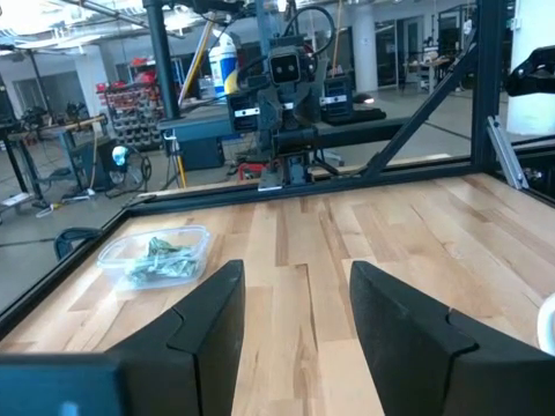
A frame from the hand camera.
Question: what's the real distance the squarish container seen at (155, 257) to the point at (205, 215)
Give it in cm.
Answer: It comes to 19.8 centimeters.

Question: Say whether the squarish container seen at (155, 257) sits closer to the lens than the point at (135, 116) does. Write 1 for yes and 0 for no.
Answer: 1

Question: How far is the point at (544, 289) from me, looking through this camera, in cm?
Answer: 37.4 centimeters from the camera.

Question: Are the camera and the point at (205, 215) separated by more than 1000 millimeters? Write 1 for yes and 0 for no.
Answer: 0

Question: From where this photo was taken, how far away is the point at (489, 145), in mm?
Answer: Roughly 693 millimeters.

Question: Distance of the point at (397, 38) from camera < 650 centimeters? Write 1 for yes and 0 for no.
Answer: 1

